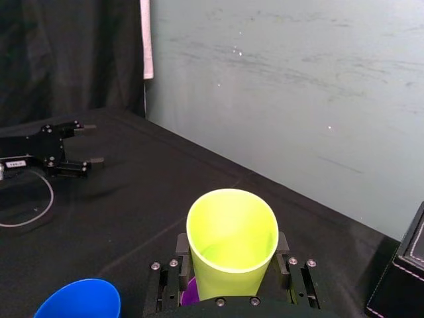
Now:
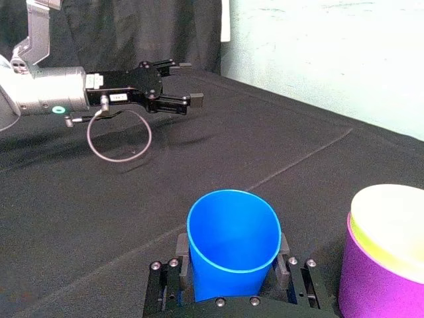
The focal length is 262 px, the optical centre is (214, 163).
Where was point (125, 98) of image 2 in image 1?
[23, 164]
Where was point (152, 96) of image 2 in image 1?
[51, 164]
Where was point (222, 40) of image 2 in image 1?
[145, 77]
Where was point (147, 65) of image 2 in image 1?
[49, 129]
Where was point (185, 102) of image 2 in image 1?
[84, 168]
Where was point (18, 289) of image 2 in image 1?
out of view
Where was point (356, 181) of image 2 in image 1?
hidden
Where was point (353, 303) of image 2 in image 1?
out of view
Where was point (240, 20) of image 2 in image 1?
[163, 59]
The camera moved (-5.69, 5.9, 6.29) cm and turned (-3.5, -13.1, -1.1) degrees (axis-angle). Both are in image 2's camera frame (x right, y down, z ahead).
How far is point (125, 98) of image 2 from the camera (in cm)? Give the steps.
Match in image 1: (23, 164)
Lens distortion: small
Without the rotation = (23, 164) rotated by (3.5, 13.1, 1.1) degrees = (103, 146)
Shift in y = 146 - 98 = 48 px
Pixels from centre = 146 - 163 = -17 px
Depth = (focal length · move down - pixels from centre · move ahead) / shift = (262 · 5.9 - (-17) · 6.29) / 48 = (1545.8 - (-106.93)) / 48 = 1652.73 / 48 = 34.4 cm
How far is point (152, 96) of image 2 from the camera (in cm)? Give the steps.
Match in image 1: (51, 164)
Lens distortion: small
Without the rotation = (51, 164) rotated by (3.5, 13.1, 1.1) degrees = (125, 146)
Shift in y = 146 - 96 = 50 px
Pixels from centre = 146 - 163 = -17 px
Depth = (focal length · move down - pixels from centre · move ahead) / shift = (262 · 5.9 - (-17) · 6.29) / 50 = (1545.8 - (-106.93)) / 50 = 1652.73 / 50 = 33.1 cm
